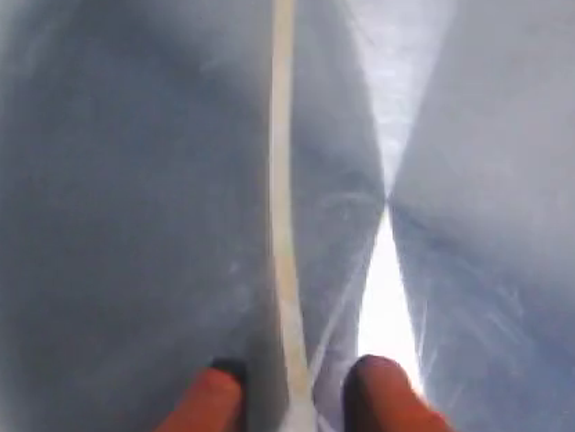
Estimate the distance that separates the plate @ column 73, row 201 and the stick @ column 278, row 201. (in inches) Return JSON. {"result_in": 2.1}
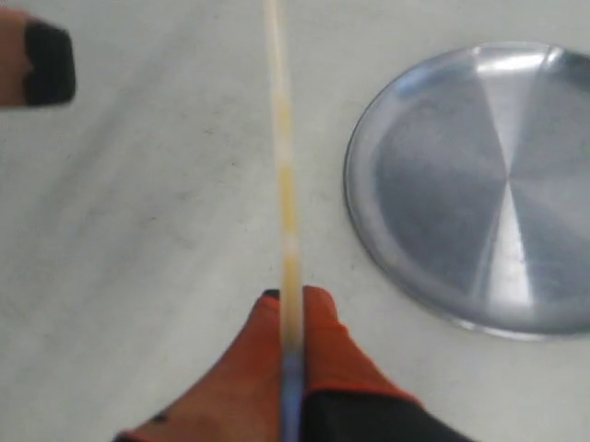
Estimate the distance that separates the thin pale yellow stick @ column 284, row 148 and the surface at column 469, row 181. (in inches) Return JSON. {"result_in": 6.6}
